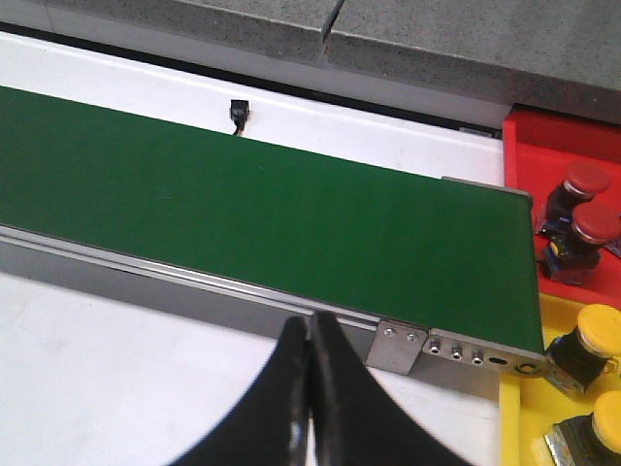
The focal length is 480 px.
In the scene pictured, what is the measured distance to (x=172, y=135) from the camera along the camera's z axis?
1.402 ft

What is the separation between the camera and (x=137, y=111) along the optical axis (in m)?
0.560

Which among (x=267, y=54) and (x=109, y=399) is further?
(x=267, y=54)

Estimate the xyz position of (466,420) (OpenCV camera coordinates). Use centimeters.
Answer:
(11.6, 14.5, 35.1)

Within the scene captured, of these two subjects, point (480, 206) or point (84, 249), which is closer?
point (84, 249)

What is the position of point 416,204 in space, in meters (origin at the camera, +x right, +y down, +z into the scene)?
(0.090, -0.014, 0.393)

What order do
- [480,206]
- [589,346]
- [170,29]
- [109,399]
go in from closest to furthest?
1. [589,346]
2. [109,399]
3. [480,206]
4. [170,29]

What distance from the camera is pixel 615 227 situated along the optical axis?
1.238 feet

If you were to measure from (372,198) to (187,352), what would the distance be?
19.1 centimetres

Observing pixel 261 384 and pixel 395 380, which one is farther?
pixel 395 380

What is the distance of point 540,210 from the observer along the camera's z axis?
0.477m

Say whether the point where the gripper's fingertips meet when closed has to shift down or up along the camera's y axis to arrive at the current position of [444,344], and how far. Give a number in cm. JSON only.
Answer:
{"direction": "down", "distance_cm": 5.0}

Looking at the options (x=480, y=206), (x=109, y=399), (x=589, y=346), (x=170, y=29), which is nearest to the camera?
(x=589, y=346)

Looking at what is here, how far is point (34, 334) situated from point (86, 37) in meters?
0.425

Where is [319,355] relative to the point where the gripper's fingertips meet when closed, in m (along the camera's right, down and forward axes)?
(-0.001, -0.006, -0.025)

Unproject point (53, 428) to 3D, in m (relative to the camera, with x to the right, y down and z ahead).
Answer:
(-0.174, 0.142, 0.331)

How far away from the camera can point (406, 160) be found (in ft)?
1.740

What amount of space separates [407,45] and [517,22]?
0.152 m

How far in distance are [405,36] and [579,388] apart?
37.5cm

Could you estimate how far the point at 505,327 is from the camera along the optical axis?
32.4 cm

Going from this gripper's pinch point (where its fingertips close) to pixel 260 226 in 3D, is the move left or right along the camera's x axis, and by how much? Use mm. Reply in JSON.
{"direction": "left", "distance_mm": 39}

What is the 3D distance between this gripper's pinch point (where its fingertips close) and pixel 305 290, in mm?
217

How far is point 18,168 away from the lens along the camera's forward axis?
0.392 meters

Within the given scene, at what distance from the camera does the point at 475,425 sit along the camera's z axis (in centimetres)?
34.9

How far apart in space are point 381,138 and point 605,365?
31.7 cm

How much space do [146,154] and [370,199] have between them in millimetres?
194

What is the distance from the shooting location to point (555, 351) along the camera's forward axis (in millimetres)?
358
